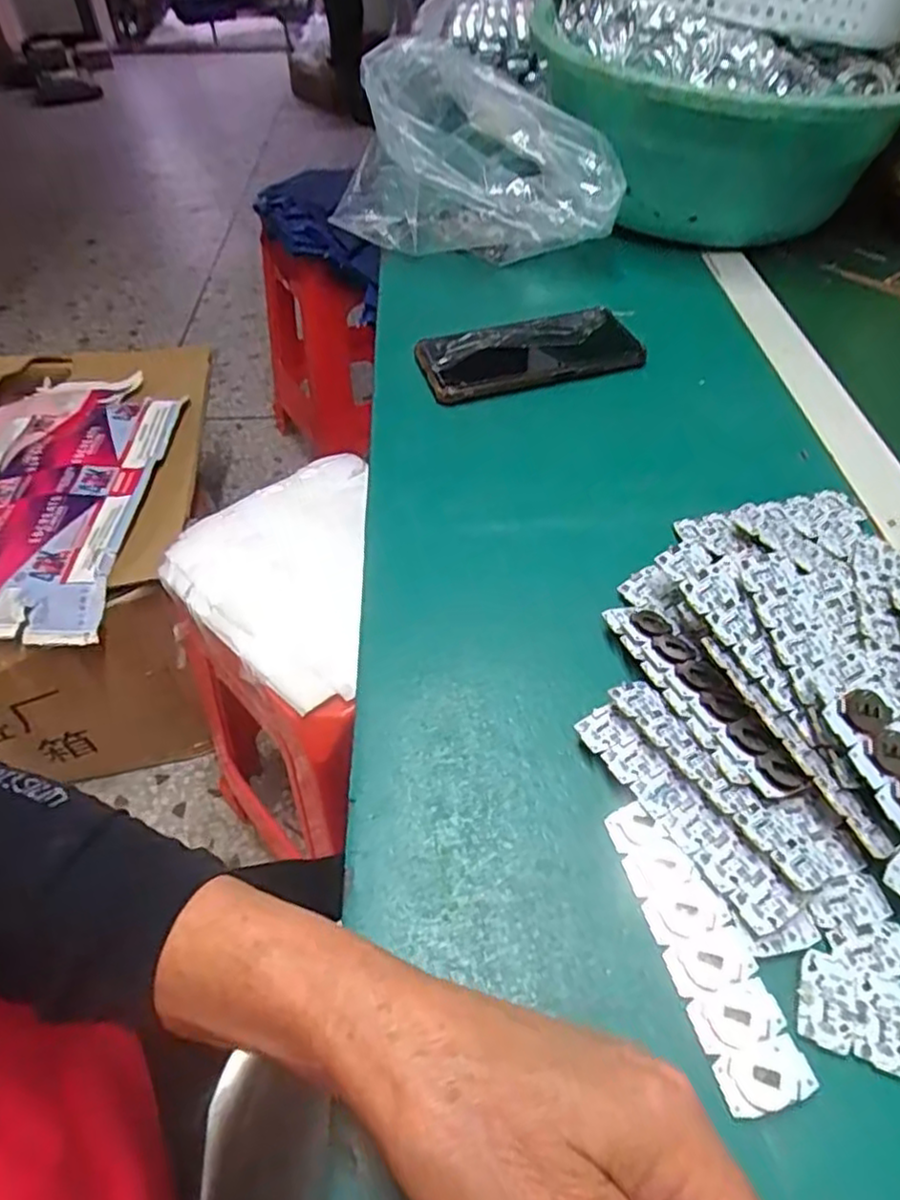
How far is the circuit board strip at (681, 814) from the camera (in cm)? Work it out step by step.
Endpoints: (592, 712), (801, 949)
True size ≈ 13.1 cm
Size in pixels = √((801 − 592)² + (949 − 712)²) = 316 px
Focal length ≈ 690 px
Depth = focal length × true size / size in pixels = 690 × 13.1 / 316 = 28.6 cm
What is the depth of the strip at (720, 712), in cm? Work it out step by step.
Endpoints: (634, 608), (792, 796)
True size ≈ 11.3 cm
Size in pixels = √((792 − 634)² + (796 − 608)²) = 246 px
Depth = focal length × true size / size in pixels = 690 × 11.3 / 246 = 31.7 cm
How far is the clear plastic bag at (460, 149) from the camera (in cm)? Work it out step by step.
Endpoints: (344, 192), (625, 190)
True size ≈ 24.2 cm
Size in pixels = √((625 − 344)² + (192 − 190)²) = 281 px
Depth = focal length × true size / size in pixels = 690 × 24.2 / 281 = 59.4 cm
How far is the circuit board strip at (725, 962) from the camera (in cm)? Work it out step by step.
Endpoints: (630, 803), (780, 1112)
True size ≈ 12.7 cm
Size in pixels = √((780 − 630)² + (1112 − 803)²) = 343 px
Depth = focal length × true size / size in pixels = 690 × 12.7 / 343 = 25.5 cm
